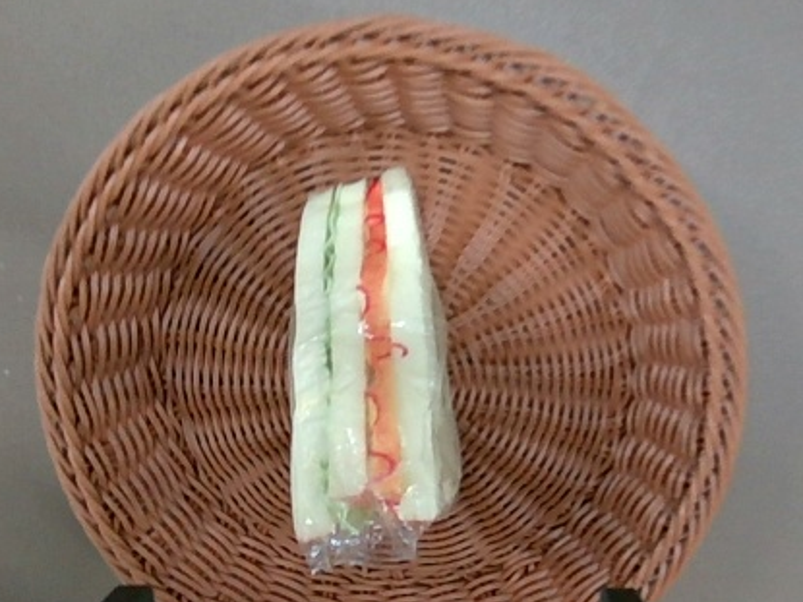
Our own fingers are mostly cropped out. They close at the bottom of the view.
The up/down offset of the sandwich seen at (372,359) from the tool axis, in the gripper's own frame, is 0.035 m up.
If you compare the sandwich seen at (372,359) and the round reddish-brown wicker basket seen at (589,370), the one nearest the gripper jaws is the sandwich.
